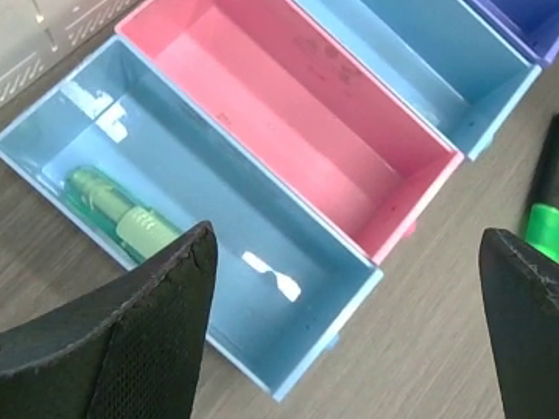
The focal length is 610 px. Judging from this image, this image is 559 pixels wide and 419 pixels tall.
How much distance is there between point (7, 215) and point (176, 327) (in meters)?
0.254

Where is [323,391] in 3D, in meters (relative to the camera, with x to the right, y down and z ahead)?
(0.025, 0.102, 0.352)

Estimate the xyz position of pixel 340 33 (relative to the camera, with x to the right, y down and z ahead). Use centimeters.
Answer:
(3.9, -11.3, 38.4)

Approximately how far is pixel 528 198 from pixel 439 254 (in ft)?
0.249

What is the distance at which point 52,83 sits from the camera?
0.357 metres

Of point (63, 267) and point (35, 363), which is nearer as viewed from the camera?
point (35, 363)

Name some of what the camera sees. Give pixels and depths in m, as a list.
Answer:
- mint highlighter (119, 215): 0.333 m

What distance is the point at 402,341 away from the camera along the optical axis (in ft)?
1.190

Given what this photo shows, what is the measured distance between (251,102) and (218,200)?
0.205ft

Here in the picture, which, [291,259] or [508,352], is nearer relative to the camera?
[508,352]

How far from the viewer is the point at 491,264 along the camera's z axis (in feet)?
0.438

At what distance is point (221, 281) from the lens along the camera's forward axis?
34.8 cm

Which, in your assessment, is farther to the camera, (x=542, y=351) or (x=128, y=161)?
(x=128, y=161)

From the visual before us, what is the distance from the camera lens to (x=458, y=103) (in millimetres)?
390

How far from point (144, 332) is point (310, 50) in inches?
10.00

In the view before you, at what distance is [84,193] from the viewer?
335 millimetres

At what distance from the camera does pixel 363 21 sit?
38.7cm

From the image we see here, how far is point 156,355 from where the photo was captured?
0.352 feet
